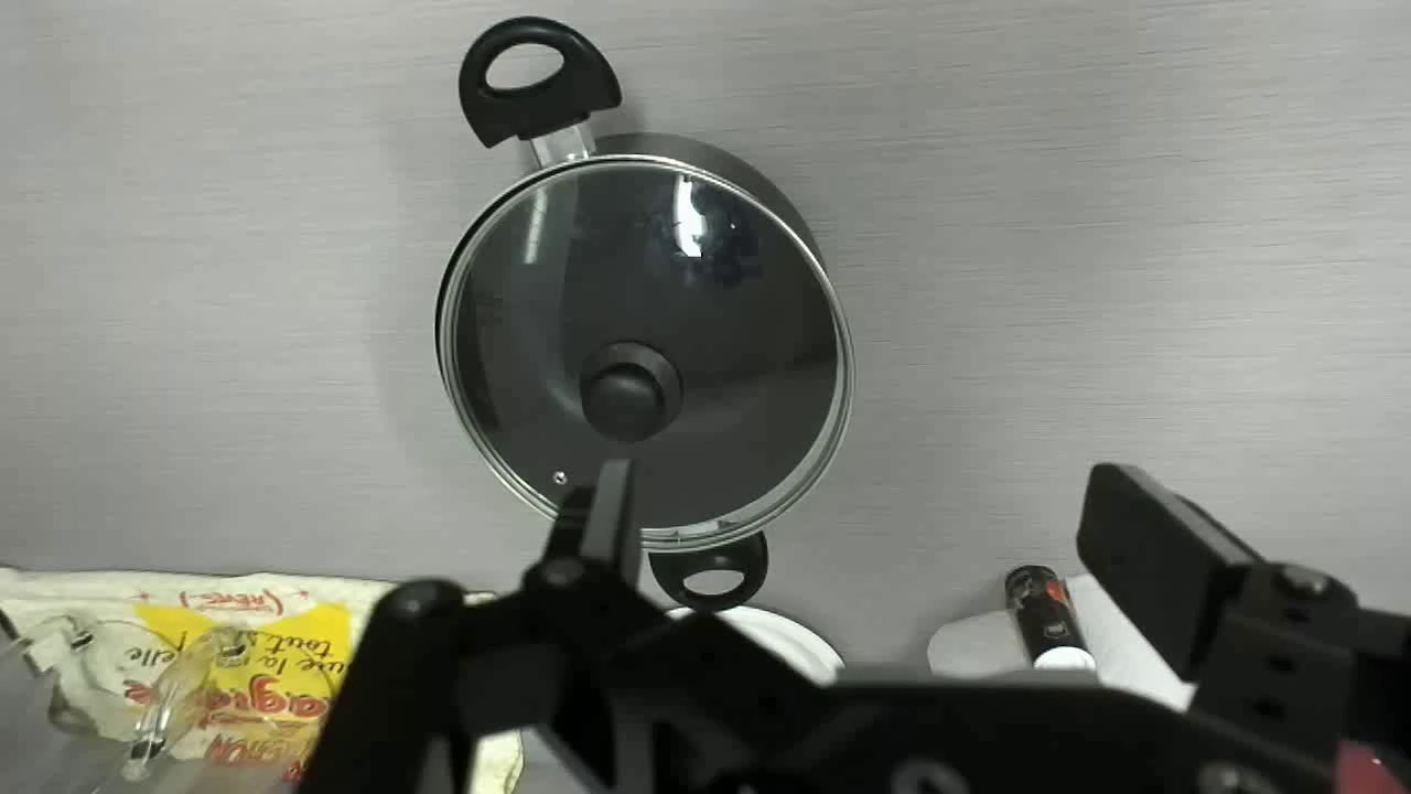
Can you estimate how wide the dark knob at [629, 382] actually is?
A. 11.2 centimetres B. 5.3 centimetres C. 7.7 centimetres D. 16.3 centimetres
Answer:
B
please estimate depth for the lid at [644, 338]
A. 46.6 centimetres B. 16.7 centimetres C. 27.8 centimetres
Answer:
A
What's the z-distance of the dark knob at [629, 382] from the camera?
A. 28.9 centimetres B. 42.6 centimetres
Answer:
B
